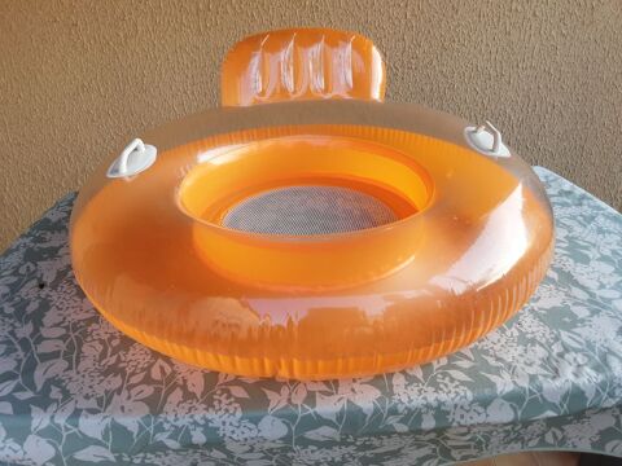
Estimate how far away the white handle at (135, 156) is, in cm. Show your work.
Edge pixels: (141, 139), (108, 178)
Physical size ≈ 9.2 cm
Size in the image = √((141 - 108)² + (178 - 139)²) = 51 px
Focal length ≈ 500 px
Distance from the camera = focal length × physical size / size in the image = 500 × 9.2 / 51 = 90.2 cm
